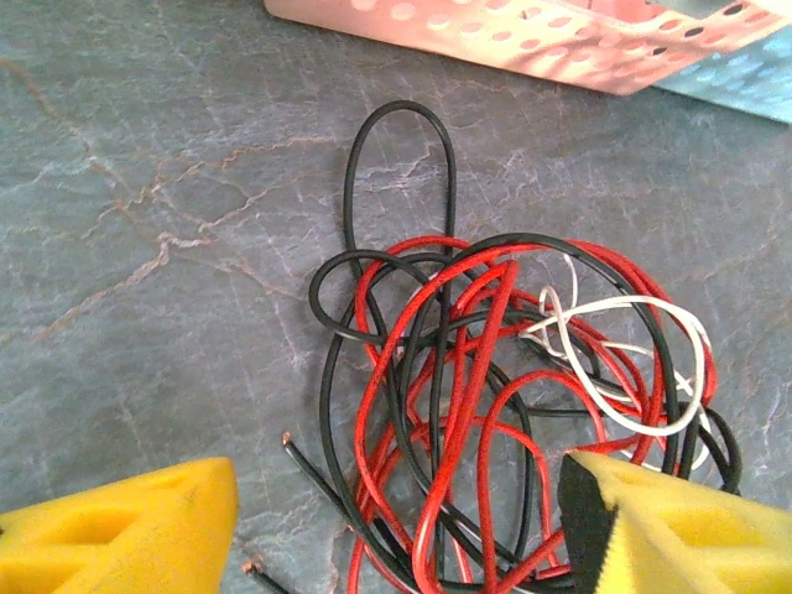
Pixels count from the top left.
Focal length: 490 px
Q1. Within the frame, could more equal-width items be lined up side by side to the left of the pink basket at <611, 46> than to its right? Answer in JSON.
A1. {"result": "yes"}

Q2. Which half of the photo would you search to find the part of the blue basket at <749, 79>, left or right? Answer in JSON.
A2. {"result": "right"}

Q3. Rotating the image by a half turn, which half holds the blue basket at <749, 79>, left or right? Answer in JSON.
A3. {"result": "left"}

